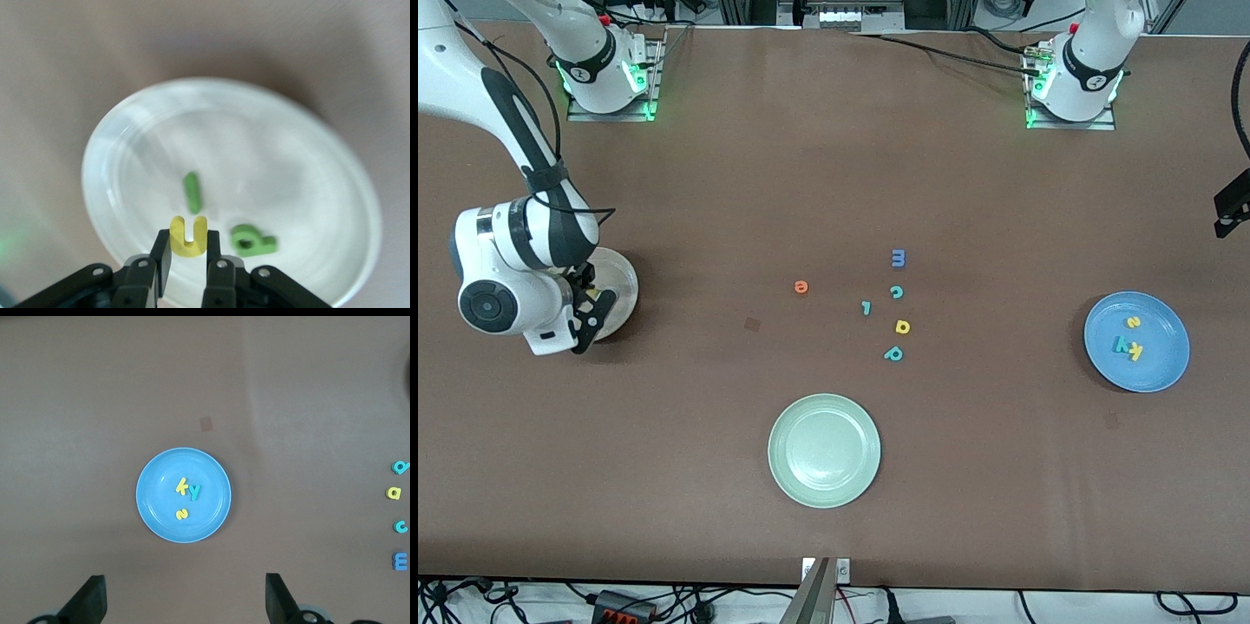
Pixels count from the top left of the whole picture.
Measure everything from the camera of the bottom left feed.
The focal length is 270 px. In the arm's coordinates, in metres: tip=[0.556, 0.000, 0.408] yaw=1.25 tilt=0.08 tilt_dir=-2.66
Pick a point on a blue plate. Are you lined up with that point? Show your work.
Blue plate: at (154, 503)
Spot straight below the gripper: (210, 499)
Offset right in the picture ≈ -0.120 m
Offset up in the picture ≈ -0.005 m
Picture right, in the arm's axes = (cos(yaw), sin(yaw)) = (cos(1.25), sin(1.25)) = (0.315, 0.949)
Picture up, in the arm's axes = (-sin(yaw), cos(yaw)) = (-0.949, 0.315)
Move = offset right · picture right + offset up · picture up = -0.120 · (0.315, 0.949) + (-0.005) · (-0.949, 0.315) = (-0.033, -0.115) m
New position = tip + move = (0.556, 0.000) + (-0.033, -0.115) = (0.523, -0.115) m
Length of the move = √((-0.033)² + (-0.115)²) = 0.120 m
Lined up (within 0.02 m)? 0.120 ≥ 0.02, so no
